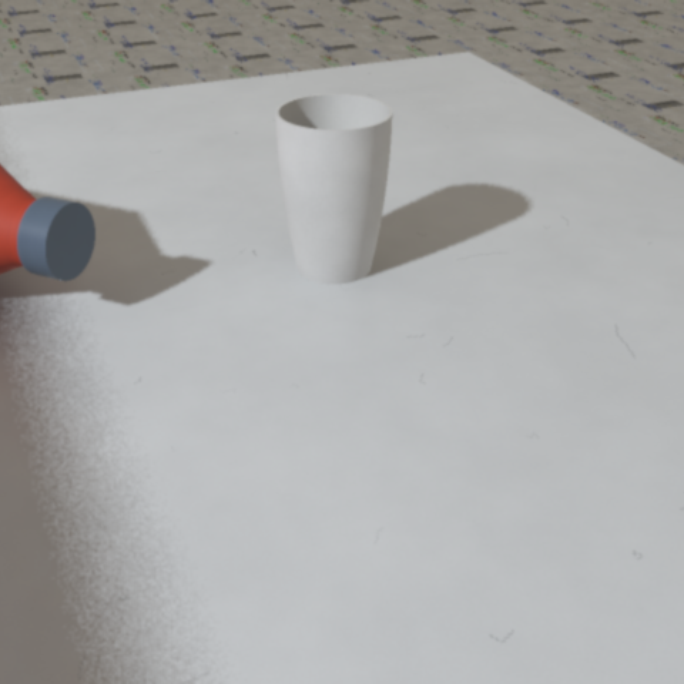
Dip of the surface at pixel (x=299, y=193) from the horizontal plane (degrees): 85
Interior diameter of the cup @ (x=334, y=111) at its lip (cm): 4.4
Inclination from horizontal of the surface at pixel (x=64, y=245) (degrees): 90
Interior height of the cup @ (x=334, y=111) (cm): 6.3
